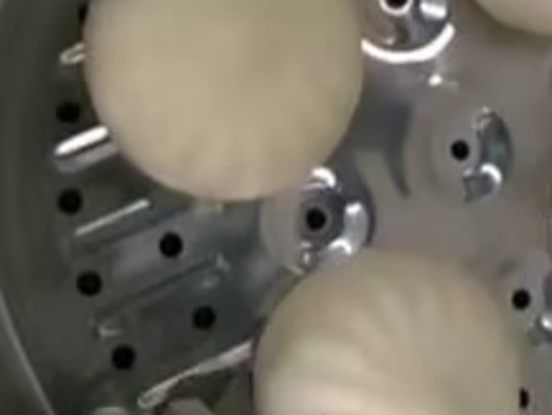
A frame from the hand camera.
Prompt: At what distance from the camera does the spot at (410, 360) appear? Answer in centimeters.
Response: 23.2 cm.

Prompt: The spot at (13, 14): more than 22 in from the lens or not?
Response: no

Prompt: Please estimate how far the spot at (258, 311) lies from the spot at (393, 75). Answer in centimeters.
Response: ~8.2 cm

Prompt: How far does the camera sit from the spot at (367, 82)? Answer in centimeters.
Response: Roughly 25.1 cm.

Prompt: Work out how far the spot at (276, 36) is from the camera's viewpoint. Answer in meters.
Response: 0.203 m.

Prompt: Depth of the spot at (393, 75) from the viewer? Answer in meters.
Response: The spot at (393, 75) sits about 0.253 m away.

